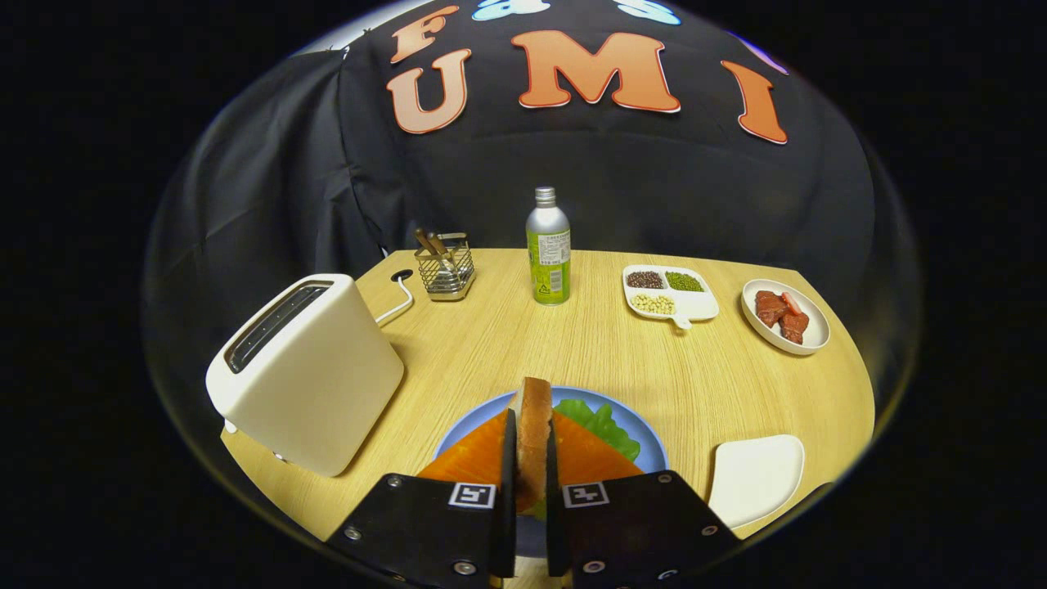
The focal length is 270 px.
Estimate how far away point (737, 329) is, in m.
0.331
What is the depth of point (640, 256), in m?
0.561
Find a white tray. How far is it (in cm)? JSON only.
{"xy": [696, 303], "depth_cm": 37.8}
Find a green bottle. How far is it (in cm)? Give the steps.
Position in the image: (546, 222)
Opposite edges: (527, 246), (569, 246)
Span in the image = 569 − 527 = 42 px
Physical span ≈ 6.0 cm
Depth = focal length × physical span / span in the image = 270 × 6.0 / 42 = 38.6 cm
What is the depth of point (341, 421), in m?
0.191
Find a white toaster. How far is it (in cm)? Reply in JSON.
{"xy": [307, 369], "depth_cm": 16.1}
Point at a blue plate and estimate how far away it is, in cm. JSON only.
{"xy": [652, 460], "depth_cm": 18.1}
